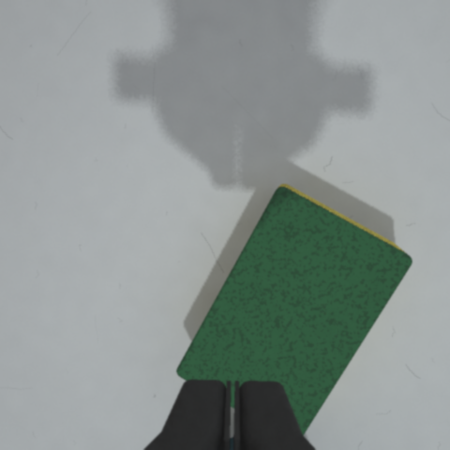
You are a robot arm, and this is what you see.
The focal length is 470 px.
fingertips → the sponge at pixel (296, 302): 4.2 in
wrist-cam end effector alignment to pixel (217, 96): Left 0.3 in, then up 3.3 in
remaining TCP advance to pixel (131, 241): 5.9 in
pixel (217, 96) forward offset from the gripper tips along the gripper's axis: 5.8 in
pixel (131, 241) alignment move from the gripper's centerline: Left 2.2 in, then up 0.4 in
